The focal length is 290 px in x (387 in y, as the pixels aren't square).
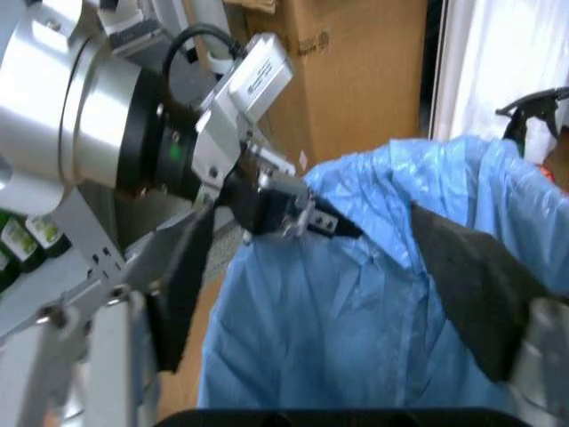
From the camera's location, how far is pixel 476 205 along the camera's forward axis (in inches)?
8.14

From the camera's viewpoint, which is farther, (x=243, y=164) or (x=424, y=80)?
(x=424, y=80)

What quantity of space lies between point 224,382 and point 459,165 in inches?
7.91

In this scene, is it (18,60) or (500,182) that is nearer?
(18,60)

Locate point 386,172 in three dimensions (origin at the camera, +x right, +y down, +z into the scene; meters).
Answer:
(0.086, -0.027, 0.231)

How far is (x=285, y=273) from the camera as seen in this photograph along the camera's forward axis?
0.256m

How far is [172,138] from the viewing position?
6.98 inches

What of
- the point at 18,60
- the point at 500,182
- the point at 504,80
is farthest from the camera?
the point at 504,80

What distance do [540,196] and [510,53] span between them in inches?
20.59

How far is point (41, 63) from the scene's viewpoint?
14.3 centimetres

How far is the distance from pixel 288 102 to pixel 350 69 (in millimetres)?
161

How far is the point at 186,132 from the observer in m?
0.178

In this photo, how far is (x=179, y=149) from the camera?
178 millimetres

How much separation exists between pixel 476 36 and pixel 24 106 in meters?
0.683

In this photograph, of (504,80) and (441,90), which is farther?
(441,90)

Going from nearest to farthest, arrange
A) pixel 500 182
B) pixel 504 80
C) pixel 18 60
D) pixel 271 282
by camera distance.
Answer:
pixel 18 60, pixel 500 182, pixel 271 282, pixel 504 80

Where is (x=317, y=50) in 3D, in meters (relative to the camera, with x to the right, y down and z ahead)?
(0.079, -0.259, 0.595)

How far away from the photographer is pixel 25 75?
0.140m

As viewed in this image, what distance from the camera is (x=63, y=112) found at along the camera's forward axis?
0.497 feet

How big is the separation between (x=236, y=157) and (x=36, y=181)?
0.117 metres

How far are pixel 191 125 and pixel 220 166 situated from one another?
0.027 meters

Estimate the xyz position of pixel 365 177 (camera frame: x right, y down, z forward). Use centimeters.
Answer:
(7.2, -2.4, 23.8)

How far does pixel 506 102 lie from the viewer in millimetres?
572
